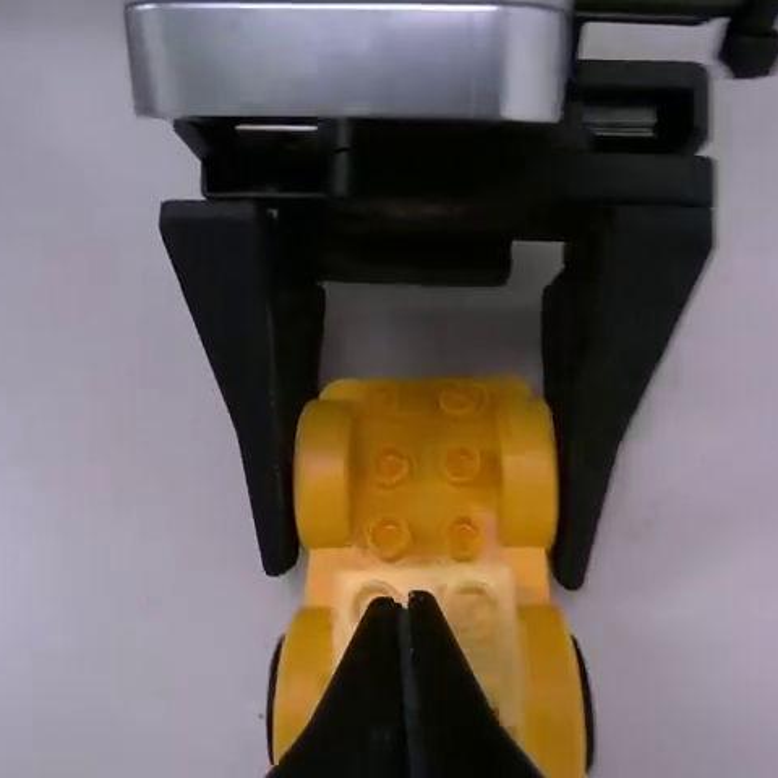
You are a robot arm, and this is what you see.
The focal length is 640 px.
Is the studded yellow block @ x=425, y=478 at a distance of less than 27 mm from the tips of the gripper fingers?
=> nope
